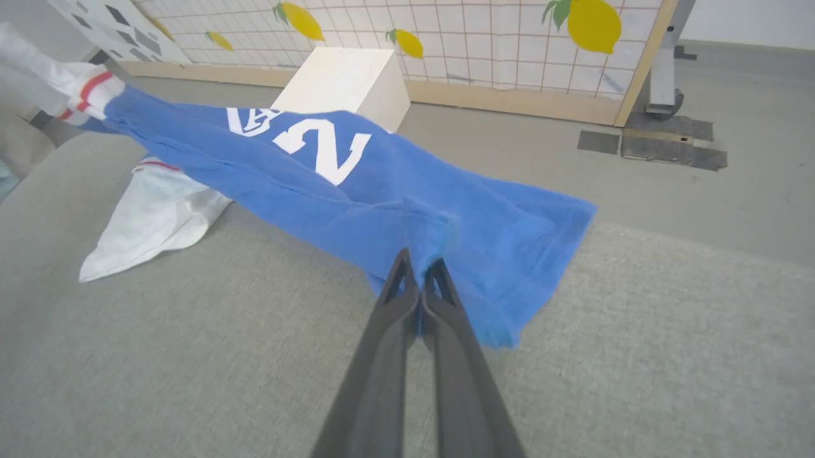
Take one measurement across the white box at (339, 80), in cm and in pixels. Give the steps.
True size ~ 26.6 cm
Edge pixels: (296, 72), (407, 93)
Size in the image = sqrt((407 - 296)**2 + (93 - 72)**2) = 113 px
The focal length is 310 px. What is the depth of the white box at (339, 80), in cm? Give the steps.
Distance from the camera = focal length * true size / size in the image = 310 * 26.6 / 113 = 73.0 cm
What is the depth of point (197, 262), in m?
0.234
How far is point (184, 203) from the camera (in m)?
0.246
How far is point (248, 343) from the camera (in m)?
0.191
